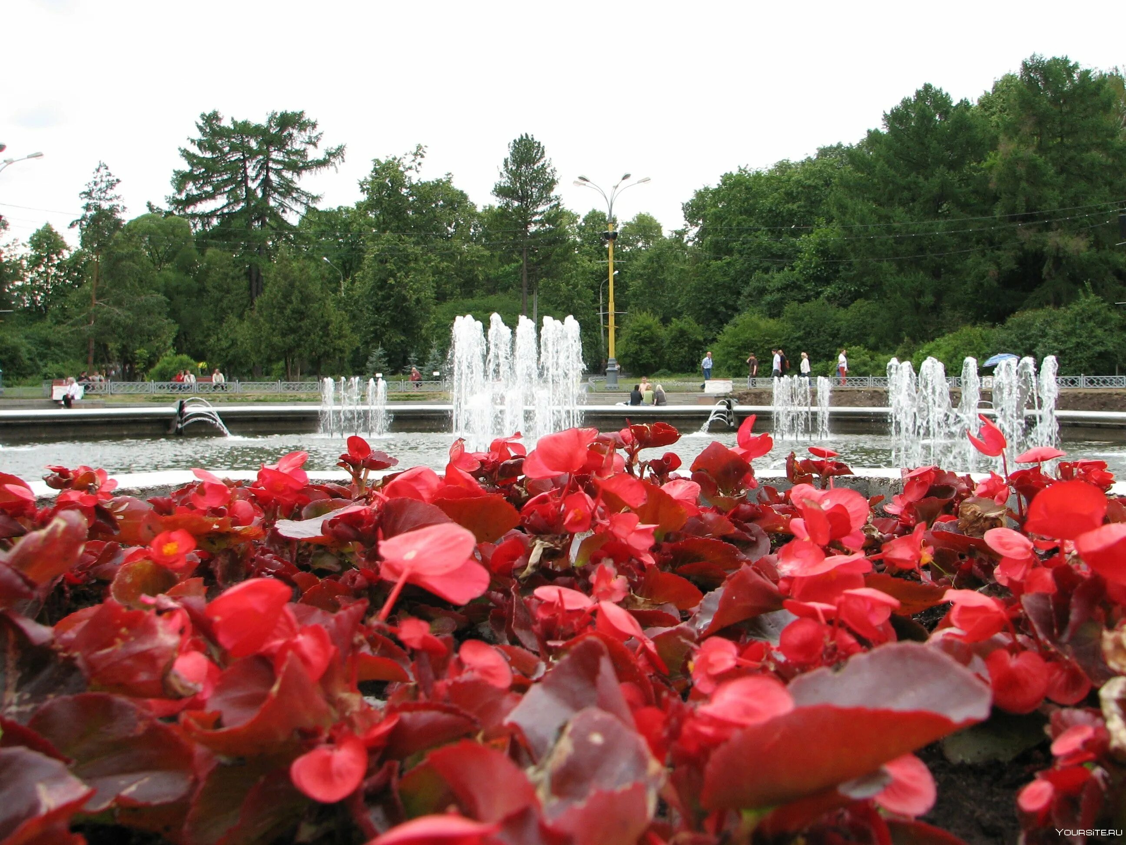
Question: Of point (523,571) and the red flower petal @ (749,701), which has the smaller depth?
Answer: The red flower petal @ (749,701)

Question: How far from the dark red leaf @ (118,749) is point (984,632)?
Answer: 11.2 in

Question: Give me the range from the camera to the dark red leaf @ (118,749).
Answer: 14.4 in

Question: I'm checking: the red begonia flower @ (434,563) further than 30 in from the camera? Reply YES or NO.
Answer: NO

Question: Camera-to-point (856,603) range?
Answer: 14.9 in

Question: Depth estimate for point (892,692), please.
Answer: 13.9 in

